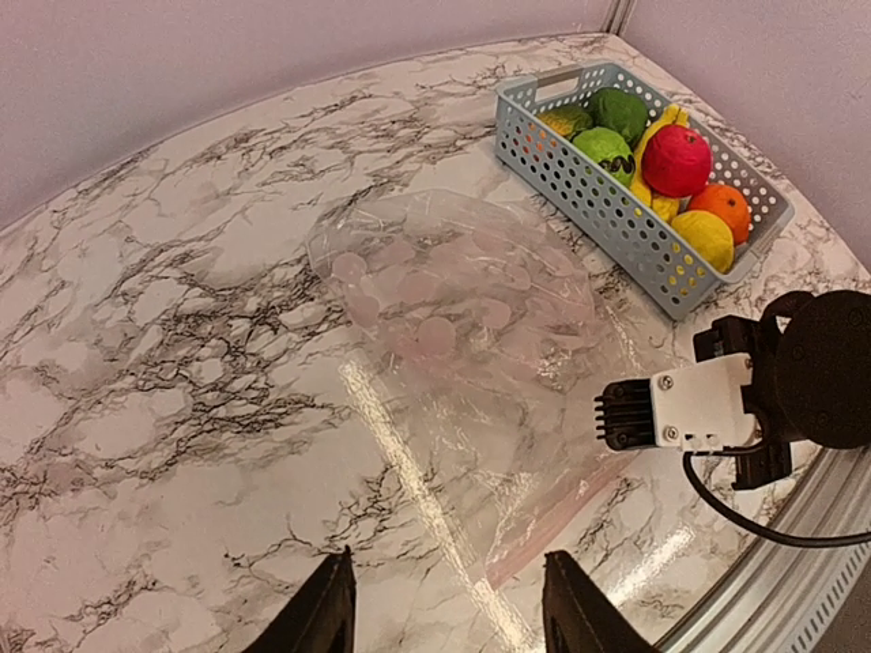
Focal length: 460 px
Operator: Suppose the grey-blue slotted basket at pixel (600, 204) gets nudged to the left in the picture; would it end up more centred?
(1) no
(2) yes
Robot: (2)
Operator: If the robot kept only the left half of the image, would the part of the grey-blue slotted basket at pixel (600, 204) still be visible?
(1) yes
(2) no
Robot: (2)
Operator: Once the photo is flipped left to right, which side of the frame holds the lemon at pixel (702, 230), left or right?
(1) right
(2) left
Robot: (2)
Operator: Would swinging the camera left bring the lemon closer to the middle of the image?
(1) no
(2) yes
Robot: (1)
